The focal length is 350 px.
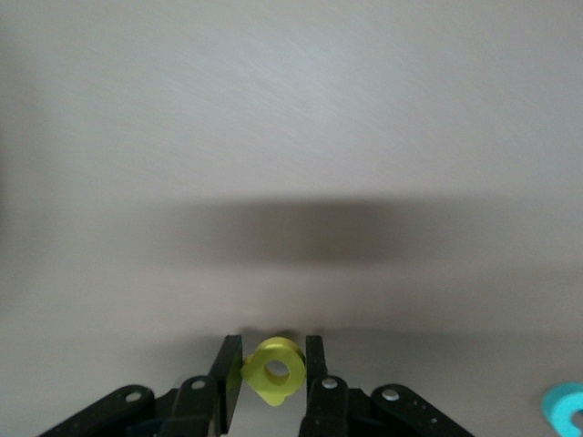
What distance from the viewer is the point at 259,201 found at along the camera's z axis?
0.519 ft

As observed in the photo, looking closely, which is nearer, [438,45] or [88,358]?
[438,45]

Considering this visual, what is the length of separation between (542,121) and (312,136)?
0.317 ft

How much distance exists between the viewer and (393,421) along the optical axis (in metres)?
0.099

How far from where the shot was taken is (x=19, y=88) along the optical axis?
0.506 ft

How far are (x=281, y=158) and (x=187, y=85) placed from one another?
51 mm

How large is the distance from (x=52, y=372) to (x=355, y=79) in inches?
8.03

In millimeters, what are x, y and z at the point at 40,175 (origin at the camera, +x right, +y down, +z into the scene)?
(-116, -22, 160)

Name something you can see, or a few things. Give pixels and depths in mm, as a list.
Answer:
- teal letter [567,410]: 162 mm

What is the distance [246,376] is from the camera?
154 mm

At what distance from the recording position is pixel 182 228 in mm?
162

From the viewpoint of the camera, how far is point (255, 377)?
0.503 ft

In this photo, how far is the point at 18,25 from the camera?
0.150 m

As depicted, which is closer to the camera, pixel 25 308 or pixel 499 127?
pixel 499 127

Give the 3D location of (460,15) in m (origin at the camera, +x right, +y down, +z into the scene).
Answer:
(0.067, -0.084, 0.141)

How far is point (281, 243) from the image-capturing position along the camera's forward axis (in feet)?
0.529

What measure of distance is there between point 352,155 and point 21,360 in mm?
193
